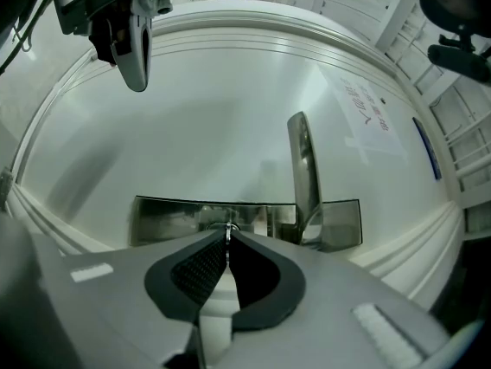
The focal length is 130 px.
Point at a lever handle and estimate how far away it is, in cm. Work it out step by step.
Location: (302, 167)
Edge pixels: (293, 173), (317, 170)
Span in the image = √((317 - 293)² + (173 - 170)²) = 24 px
Physical span ≈ 2.1 cm
Depth = focal length · physical span / span in the image = 130 · 2.1 / 24 = 11.4 cm
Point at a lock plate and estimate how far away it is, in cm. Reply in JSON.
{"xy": [176, 221], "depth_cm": 14.8}
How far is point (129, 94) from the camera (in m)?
0.24
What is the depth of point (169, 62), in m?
0.29
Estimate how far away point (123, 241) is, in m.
0.13
